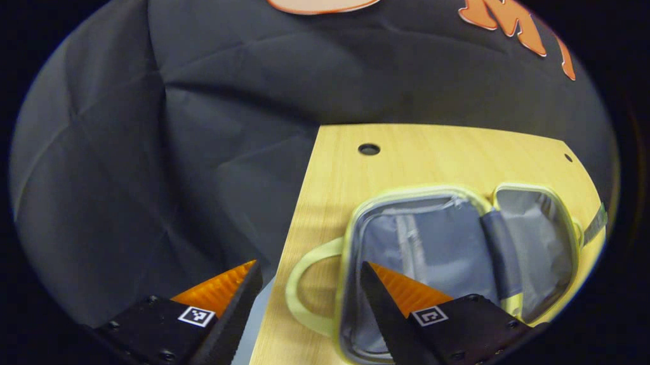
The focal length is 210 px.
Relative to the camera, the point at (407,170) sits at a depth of 31.9 centimeters.
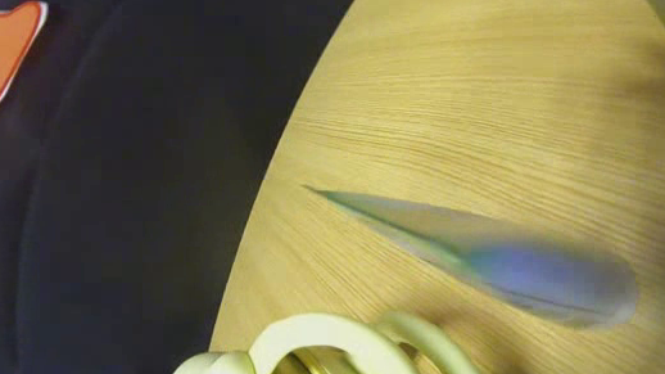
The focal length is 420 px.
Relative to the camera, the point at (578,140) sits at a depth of 21.5 centimeters.
